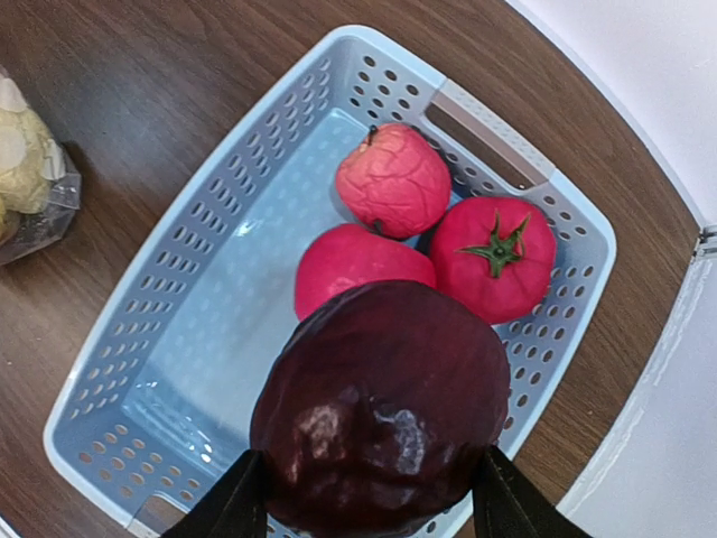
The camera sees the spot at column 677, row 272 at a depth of 12.2 in.
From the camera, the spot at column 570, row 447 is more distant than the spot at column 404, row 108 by 2.3 in.
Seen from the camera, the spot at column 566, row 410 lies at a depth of 10.8 in.
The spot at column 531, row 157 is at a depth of 7.5 in.
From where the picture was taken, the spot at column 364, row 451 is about 3.0 in away.
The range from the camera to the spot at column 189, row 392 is 8.9 in.
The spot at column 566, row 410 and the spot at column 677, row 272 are 8.0 in apart.
